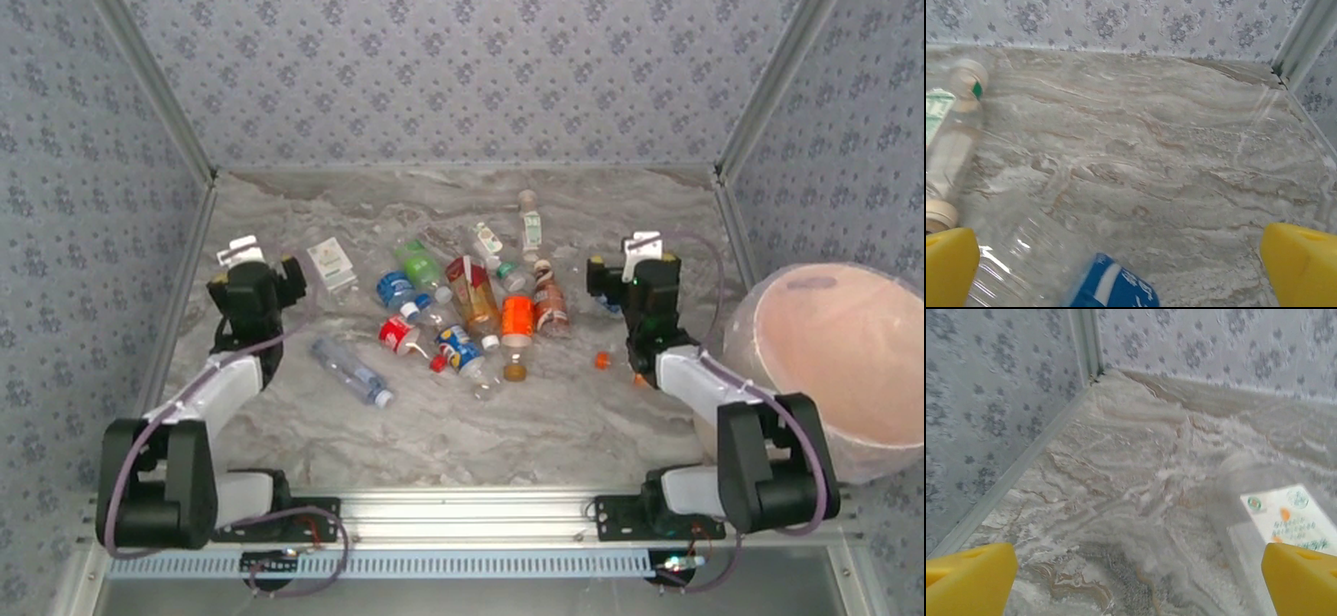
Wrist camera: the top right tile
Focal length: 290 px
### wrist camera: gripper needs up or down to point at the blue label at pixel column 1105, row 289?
down

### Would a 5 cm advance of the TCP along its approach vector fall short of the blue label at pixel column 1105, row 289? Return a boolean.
false

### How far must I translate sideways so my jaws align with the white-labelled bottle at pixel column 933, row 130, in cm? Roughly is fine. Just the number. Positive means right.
-15

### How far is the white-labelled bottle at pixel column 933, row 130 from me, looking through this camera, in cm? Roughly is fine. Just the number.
23

